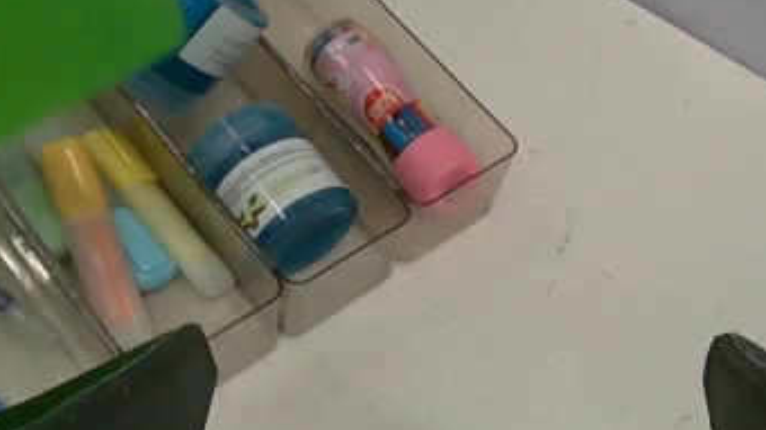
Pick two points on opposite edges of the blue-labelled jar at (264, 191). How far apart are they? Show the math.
Actual size: about 5.4 cm
Endpoints: (234, 216), (317, 150)
Size in the image = sqrt((317 - 234)^2 + (216 - 150)^2) = 106 px
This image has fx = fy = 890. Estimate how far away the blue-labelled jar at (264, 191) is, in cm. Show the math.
Distance = focal length * actual size / size in the image = 890 * 5.4 / 106 = 45.3 cm
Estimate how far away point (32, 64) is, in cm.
27.6
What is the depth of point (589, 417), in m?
0.488
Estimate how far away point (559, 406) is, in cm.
48.7
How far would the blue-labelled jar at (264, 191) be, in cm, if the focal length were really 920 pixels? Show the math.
Distance = focal length * actual size / size in the image = 920 * 5.4 / 106 = 46.9 cm
